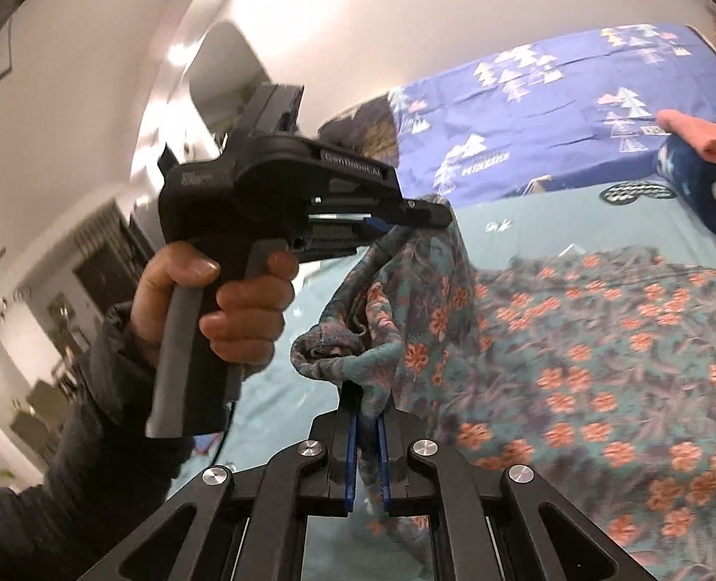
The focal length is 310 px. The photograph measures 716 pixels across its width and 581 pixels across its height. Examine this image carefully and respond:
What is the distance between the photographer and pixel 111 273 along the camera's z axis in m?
3.65

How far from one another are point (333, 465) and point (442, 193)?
90.8cm

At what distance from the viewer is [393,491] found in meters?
0.07

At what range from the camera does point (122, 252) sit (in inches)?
146.89

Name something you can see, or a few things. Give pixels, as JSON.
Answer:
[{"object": "dark sleeve", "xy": [65, 458]}]

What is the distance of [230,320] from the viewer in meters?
0.13

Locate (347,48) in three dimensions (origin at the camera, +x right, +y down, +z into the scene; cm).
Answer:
(-6.6, -126.4, 124.2)

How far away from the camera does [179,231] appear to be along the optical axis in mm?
130

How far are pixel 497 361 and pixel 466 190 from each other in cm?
68.9

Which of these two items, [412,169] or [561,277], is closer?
[561,277]

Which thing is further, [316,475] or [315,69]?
[315,69]

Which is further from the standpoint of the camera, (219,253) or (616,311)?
(616,311)

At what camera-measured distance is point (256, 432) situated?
45.1 cm

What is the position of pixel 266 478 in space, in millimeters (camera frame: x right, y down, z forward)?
(-23, 46, 64)

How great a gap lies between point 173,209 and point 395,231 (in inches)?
5.01

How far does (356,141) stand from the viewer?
4.365ft

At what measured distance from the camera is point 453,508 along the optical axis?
53 millimetres

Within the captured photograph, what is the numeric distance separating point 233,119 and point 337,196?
12.979 ft
